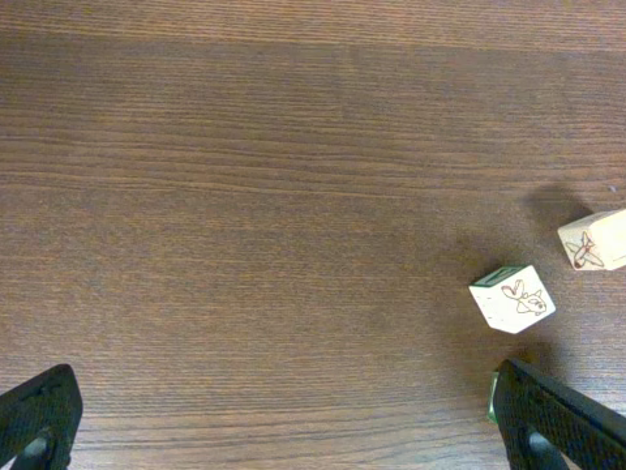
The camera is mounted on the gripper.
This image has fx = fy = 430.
how far is point [204, 137] from point [528, 389] in real life
a: 35.0 cm b: 12.2 cm c: 24.6 cm d: 17.3 cm
c

how far is point [363, 261] from point [228, 31] in real life
a: 6.2 cm b: 18.2 cm c: 10.6 cm
b

how far is point [346, 98] from point [176, 196] in real life
a: 23.5 cm b: 13.2 cm
b

From this vantage point, how far off is point [363, 261]?
a: 28.1 cm b: 19.6 cm c: 13.7 cm d: 9.5 cm
a

Seen from the camera, which is farther off, point [528, 389] or point [228, 31]?
a: point [228, 31] b: point [528, 389]
a

what depth is point [502, 261] at
a: 28.8 cm b: 16.9 cm
a

Please report the distance between the lens and point [346, 98].
a: 16.6 cm b: 29.1 cm
b

